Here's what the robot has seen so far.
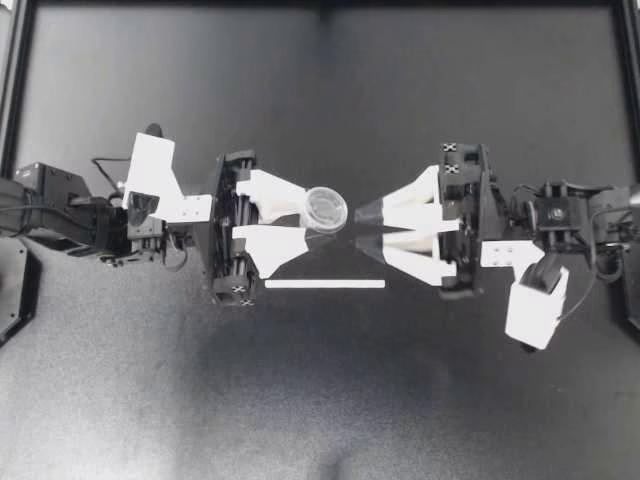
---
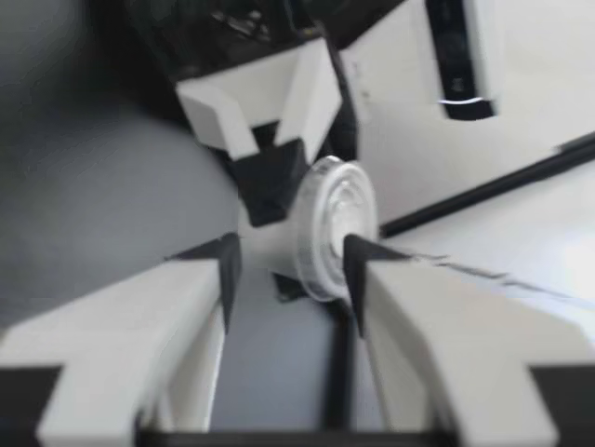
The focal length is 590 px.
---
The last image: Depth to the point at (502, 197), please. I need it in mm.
approximately 767 mm

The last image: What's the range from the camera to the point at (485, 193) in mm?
approximately 770 mm

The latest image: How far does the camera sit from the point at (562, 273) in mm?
approximately 715 mm

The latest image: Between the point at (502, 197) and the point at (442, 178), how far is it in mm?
approximately 91 mm

